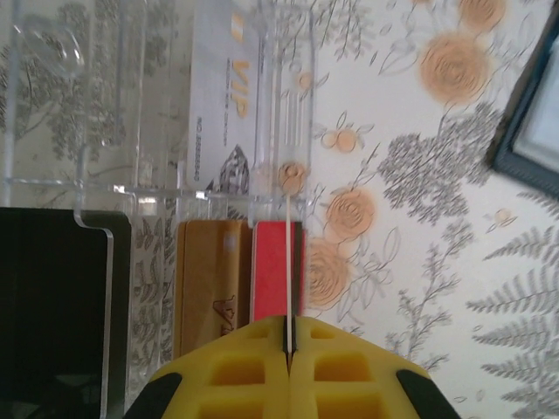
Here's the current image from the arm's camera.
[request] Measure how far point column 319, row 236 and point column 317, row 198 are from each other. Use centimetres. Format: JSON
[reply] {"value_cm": 2.3}
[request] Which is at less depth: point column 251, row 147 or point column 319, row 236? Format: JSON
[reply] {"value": "point column 251, row 147"}
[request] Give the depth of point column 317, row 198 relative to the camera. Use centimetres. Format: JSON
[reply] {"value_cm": 20.0}
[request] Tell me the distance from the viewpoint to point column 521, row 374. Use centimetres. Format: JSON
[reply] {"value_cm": 19.8}
